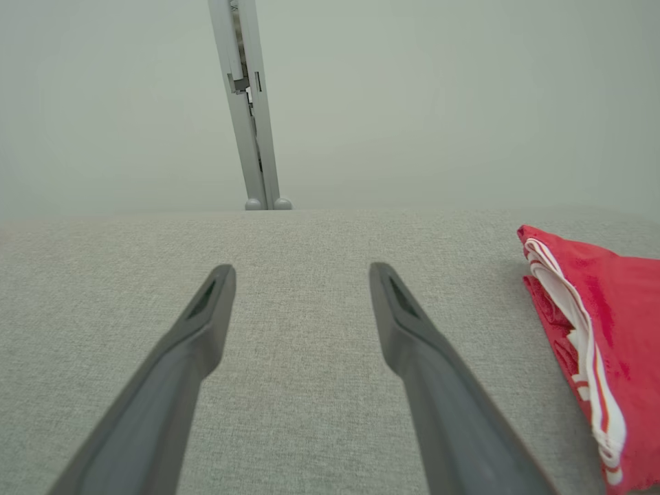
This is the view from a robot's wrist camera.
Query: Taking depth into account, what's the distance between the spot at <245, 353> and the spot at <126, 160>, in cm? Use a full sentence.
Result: Going straight from the spot at <245, 353> to the spot at <126, 160> covers 68.3 cm.
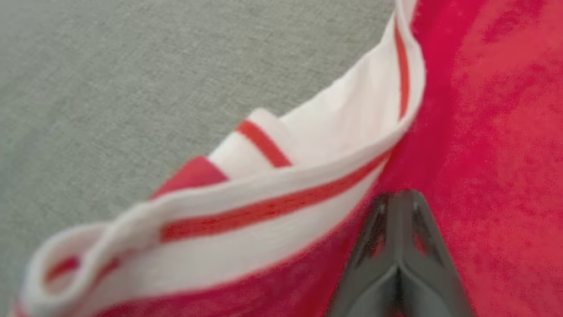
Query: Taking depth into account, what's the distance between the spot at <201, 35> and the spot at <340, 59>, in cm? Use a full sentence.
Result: Going straight from the spot at <201, 35> to the spot at <340, 59> covers 7.6 cm.
